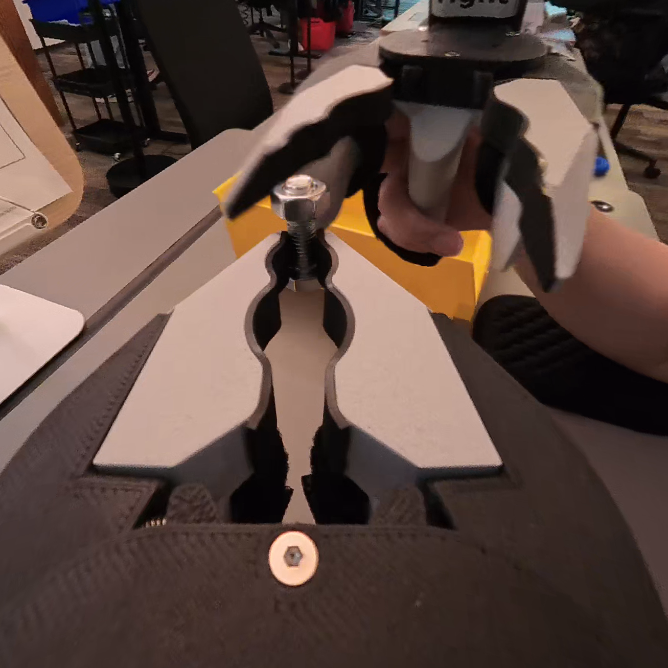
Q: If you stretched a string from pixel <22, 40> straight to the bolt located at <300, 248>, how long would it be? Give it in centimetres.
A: 319.3 centimetres
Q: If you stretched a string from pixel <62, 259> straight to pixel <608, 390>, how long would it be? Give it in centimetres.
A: 61.3 centimetres
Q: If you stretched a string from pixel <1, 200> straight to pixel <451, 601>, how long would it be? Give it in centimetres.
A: 39.1 centimetres
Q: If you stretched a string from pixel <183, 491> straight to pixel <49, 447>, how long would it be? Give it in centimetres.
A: 2.5 centimetres
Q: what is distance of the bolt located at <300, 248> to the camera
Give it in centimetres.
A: 12.8 centimetres
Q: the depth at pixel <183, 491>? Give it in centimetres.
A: 6.3 centimetres
